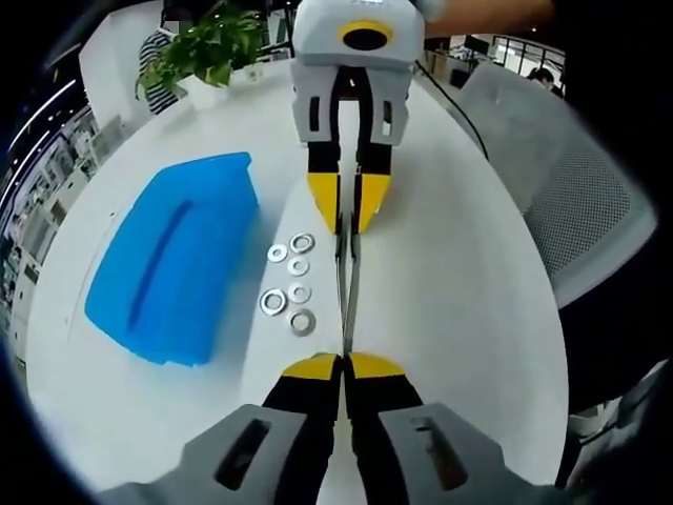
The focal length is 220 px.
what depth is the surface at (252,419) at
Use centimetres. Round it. 5 centimetres or so.
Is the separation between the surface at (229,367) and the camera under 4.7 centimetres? No.
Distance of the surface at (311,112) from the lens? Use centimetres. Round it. That's 13 centimetres.
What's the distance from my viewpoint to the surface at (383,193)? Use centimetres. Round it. Somewhere near 15 centimetres.
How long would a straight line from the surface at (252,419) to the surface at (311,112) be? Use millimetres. It comes to 165 millimetres.
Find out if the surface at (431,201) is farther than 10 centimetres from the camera Yes.
